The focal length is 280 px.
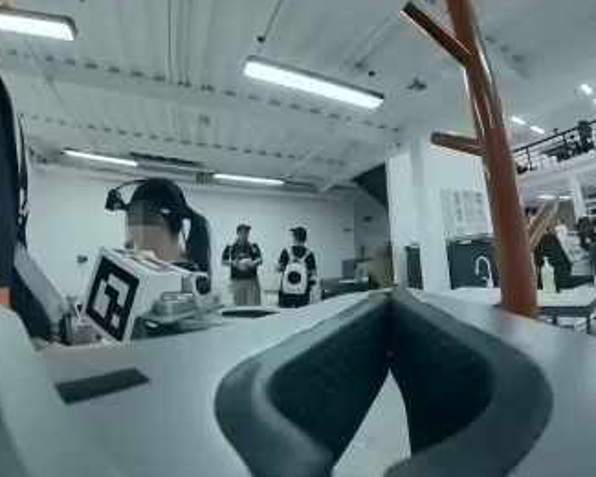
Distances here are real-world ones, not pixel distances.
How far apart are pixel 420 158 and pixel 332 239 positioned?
244.8 cm

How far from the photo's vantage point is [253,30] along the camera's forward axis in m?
1.802

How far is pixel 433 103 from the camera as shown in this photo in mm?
2642

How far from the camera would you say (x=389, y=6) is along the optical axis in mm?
1257

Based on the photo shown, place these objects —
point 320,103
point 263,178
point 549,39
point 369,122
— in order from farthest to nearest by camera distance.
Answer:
1. point 263,178
2. point 369,122
3. point 320,103
4. point 549,39

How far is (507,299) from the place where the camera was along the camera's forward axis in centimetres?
20.8

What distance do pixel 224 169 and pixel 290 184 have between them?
1.186 m

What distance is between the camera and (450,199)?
322.0 cm

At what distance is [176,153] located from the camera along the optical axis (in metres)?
4.349

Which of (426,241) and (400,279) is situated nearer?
(426,241)

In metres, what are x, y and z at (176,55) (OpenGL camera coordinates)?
(-1.192, 1.501, -2.179)

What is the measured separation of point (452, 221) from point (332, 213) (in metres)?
2.333

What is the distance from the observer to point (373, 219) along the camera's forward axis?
4655 millimetres

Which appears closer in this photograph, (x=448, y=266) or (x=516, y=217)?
(x=516, y=217)

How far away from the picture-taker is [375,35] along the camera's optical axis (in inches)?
66.81

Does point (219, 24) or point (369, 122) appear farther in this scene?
point (369, 122)

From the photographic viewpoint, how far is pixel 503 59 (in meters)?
1.522

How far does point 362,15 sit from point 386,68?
2.315ft

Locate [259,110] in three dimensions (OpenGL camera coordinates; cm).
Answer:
(-49.4, 138.5, -298.6)

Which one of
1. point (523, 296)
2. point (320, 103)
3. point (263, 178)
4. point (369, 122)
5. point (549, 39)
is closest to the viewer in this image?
point (523, 296)

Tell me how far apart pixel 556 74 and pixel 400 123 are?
2110 millimetres

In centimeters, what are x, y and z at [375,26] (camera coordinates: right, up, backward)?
(48.1, 155.5, -160.3)

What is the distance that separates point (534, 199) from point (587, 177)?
126.2cm
